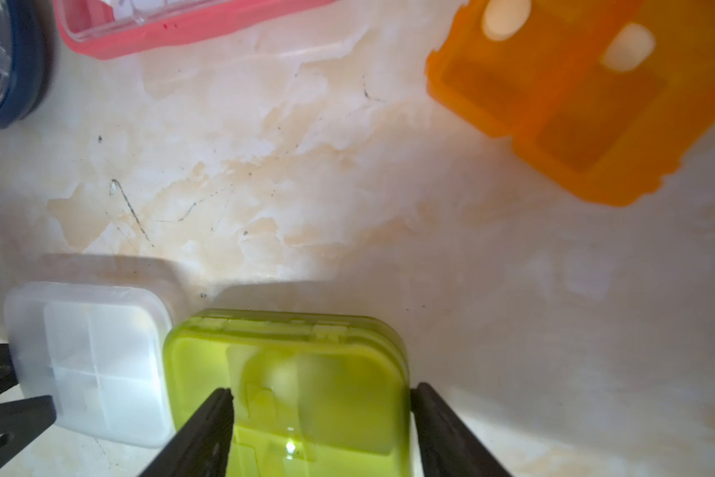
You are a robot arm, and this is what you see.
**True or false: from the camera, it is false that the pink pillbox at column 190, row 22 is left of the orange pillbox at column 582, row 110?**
False.

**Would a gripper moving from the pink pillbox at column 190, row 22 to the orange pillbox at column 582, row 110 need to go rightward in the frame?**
Yes.

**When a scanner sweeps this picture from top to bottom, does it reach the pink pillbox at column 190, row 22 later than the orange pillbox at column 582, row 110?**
No.

